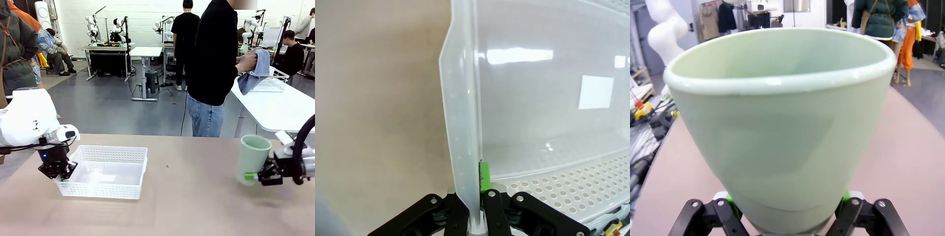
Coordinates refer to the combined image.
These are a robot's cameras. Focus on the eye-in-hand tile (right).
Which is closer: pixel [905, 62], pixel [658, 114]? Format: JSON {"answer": "pixel [658, 114]"}
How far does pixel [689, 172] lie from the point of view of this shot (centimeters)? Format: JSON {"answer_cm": 26}
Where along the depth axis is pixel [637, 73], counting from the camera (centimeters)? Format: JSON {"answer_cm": 209}
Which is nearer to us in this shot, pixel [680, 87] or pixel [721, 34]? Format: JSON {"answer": "pixel [680, 87]"}
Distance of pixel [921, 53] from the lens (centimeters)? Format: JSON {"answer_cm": 352}
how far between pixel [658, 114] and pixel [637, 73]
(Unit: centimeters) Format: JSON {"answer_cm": 254}
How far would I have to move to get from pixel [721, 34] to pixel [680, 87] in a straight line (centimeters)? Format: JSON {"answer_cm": 394}
